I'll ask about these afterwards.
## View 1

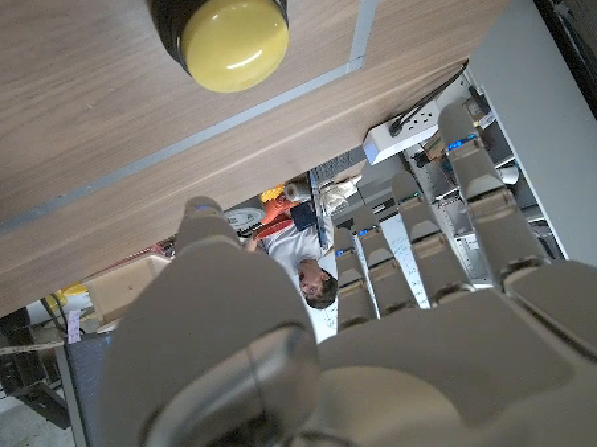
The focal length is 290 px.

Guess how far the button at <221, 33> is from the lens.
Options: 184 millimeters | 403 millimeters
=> 184 millimeters
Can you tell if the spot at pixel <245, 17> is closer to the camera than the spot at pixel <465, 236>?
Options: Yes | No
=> Yes
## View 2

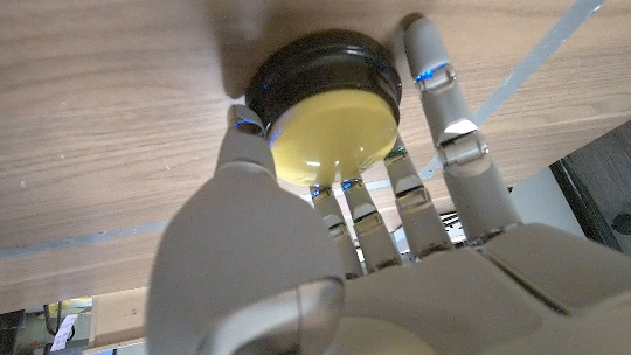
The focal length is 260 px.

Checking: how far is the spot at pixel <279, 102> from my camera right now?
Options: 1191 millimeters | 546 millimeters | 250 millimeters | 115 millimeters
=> 115 millimeters
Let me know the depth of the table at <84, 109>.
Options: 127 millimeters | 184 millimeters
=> 127 millimeters
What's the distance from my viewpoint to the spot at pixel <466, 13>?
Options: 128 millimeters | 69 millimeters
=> 128 millimeters
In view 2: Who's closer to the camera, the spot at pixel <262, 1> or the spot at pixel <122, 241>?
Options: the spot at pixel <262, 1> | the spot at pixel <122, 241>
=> the spot at pixel <262, 1>
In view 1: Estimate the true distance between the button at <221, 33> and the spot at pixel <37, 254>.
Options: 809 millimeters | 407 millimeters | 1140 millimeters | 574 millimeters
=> 407 millimeters
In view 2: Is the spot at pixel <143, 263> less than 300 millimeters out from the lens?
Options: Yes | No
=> No
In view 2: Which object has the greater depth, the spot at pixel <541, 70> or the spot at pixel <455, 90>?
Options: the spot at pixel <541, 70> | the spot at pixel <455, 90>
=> the spot at pixel <541, 70>
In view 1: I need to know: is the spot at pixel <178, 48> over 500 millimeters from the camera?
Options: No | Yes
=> No
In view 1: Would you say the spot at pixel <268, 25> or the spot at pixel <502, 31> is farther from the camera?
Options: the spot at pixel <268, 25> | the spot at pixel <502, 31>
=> the spot at pixel <502, 31>
